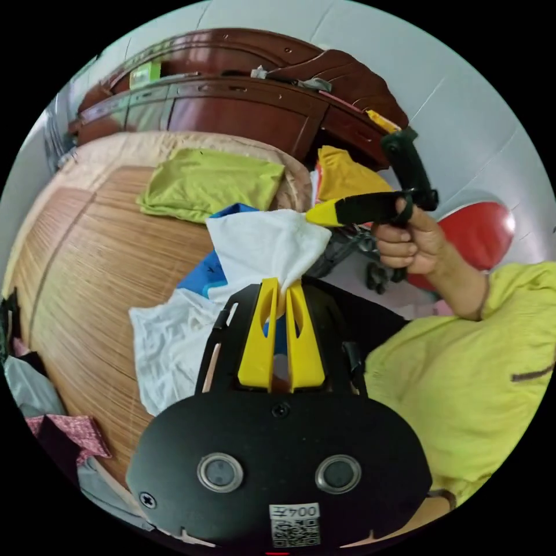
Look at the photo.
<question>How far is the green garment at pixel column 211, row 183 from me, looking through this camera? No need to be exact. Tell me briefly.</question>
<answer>44 centimetres.</answer>
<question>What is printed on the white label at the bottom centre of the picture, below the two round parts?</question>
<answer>A QR code and some characters</answer>
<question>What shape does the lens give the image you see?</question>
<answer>A fisheye circle with black corners</answer>
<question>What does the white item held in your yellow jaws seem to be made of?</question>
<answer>It seems to be made of soft fabric.</answer>
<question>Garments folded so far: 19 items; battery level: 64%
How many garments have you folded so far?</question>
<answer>19 items</answer>
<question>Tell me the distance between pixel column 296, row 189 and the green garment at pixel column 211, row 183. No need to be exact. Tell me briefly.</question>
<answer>Roughly 31 centimetres.</answer>
